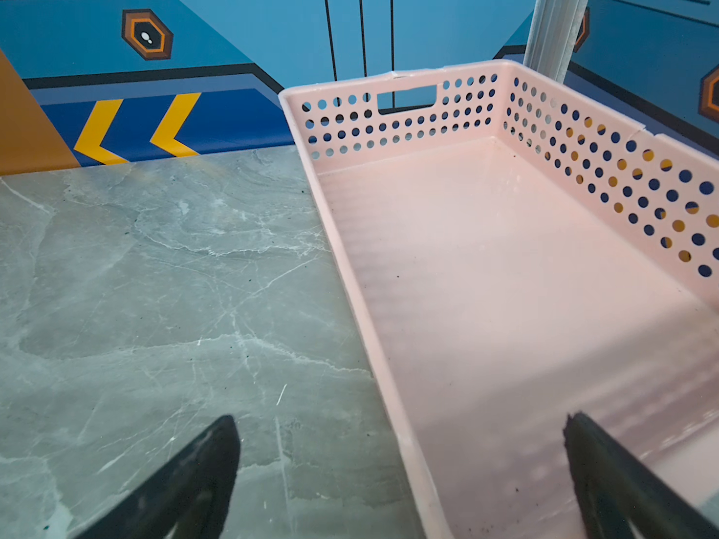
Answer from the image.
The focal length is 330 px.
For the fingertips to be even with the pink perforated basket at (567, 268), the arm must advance 16.2 centimetres.
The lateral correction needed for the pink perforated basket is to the right.
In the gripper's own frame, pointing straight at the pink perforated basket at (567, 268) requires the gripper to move down.
